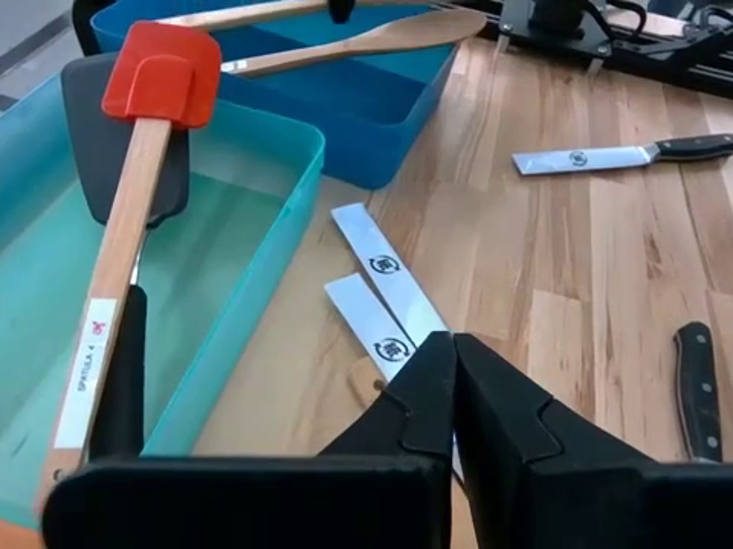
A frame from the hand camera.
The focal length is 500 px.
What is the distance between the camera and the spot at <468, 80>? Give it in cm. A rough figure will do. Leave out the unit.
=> 53
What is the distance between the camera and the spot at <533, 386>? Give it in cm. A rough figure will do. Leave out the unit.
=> 8
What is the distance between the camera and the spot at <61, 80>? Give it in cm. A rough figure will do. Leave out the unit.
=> 33
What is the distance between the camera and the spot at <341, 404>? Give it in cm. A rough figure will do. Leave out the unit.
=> 29
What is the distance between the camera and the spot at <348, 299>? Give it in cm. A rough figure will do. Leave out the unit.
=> 32
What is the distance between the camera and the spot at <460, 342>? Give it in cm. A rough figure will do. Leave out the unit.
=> 10
